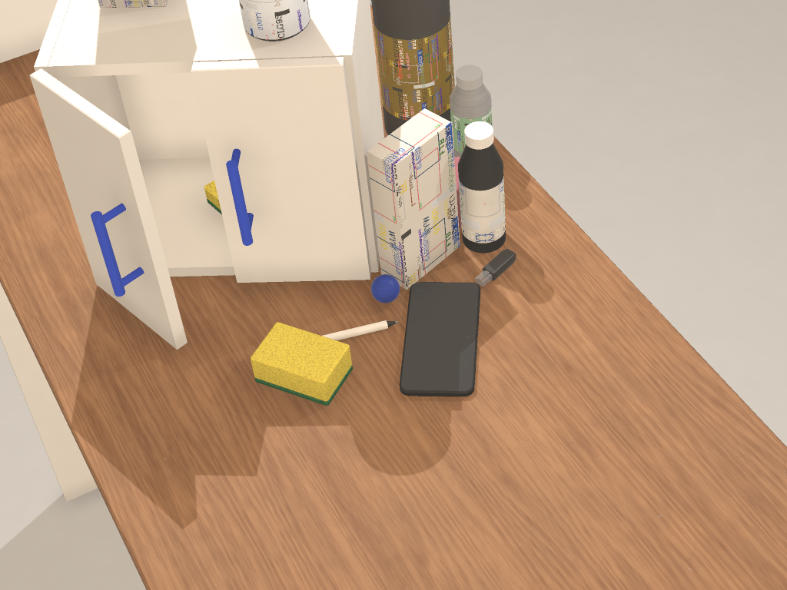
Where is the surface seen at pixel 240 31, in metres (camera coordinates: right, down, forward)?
(-0.151, -0.258, 1.431)

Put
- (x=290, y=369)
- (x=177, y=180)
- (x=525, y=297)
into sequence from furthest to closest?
(x=177, y=180)
(x=525, y=297)
(x=290, y=369)

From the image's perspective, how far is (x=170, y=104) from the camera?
1681 mm

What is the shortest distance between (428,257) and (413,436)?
23.1cm

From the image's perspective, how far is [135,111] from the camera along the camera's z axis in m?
1.69

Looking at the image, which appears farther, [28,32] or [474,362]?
[28,32]

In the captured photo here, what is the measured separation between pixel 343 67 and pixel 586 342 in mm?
380

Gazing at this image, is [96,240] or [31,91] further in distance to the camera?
[31,91]

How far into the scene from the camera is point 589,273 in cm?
157.0

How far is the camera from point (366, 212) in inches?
60.40

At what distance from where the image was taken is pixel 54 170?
1.76m

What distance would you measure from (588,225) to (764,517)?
1.61 m

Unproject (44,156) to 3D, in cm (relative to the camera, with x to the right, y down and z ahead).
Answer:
(-42.7, -17.0, 178.5)

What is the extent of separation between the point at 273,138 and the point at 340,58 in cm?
11.6

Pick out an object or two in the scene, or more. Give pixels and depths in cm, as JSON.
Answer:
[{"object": "ball", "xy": [385, 288], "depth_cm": 154.1}, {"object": "pen", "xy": [360, 330], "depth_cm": 152.7}]

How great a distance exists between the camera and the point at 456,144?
1700mm

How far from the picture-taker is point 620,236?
2.87 metres

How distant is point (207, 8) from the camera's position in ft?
4.80
